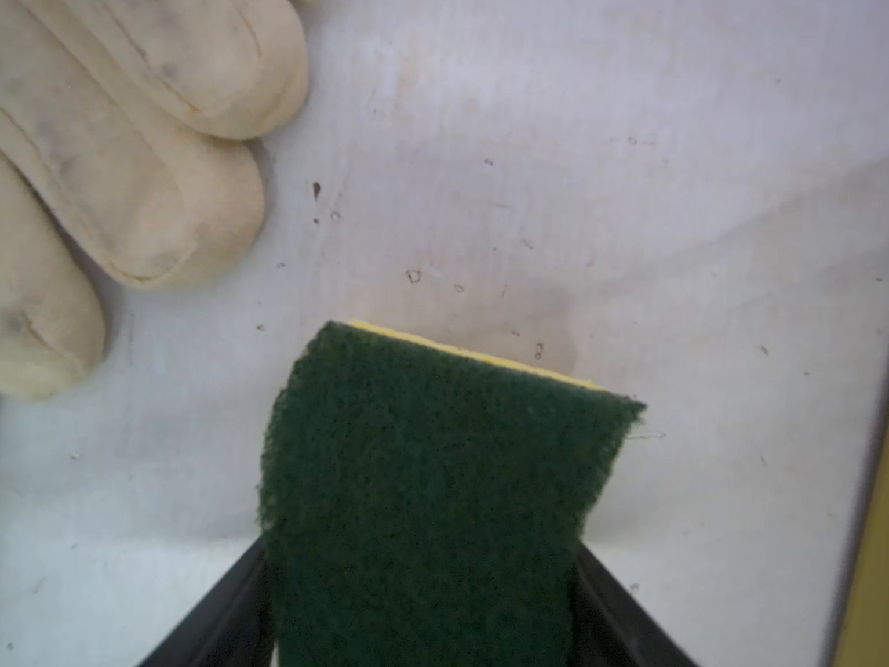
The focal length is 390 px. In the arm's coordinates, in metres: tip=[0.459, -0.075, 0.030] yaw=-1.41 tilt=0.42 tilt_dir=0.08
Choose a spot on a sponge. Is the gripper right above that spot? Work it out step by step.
Sponge: pixel (436, 461)
Where the gripper would land: (421, 555)
Offset right in the image ≈ 0.003 m
Offset up in the image ≈ 0.029 m
Image right, in the arm's axes = (cos(yaw), sin(yaw)) = (cos(-1.41), sin(-1.41)) = (0.160, -0.987)
Image up, in the arm's axes = (-sin(yaw), cos(yaw)) = (0.987, 0.160)
Move = offset right * image right + offset up * image up = 0.003 * (0.160, -0.987) + 0.029 * (0.987, 0.160) = (0.029, 0.002) m
Goal = tip + move = (0.459, -0.075) + (0.029, 0.002) = (0.488, -0.073) m
Distance to move = sqrt(0.029^2 + 0.002^2) = 0.029 m
Lined up (within 0.02 m)? 0.029 >= 0.02, so no
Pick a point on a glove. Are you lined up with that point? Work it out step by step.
Glove: pixel (77, 98)
Where the gripper would land: (421, 555)
Offset right in the image ≈ -0.074 m
Offset up in the image ≈ 0.099 m
Image right, in the arm's axes = (cos(yaw), sin(yaw)) = (cos(-1.41), sin(-1.41)) = (0.160, -0.987)
Image up, in the arm's axes = (-sin(yaw), cos(yaw)) = (0.987, 0.160)
Move = offset right * image right + offset up * image up = -0.074 * (0.160, -0.987) + 0.099 * (0.987, 0.160) = (0.086, 0.089) m
Goal = tip + move = (0.459, -0.075) + (0.086, 0.089) = (0.545, 0.014) m
Distance to move = sqrt(0.086^2 + 0.089^2) = 0.124 m
Lined up (within 0.02 m)? 0.124 >= 0.02, so no
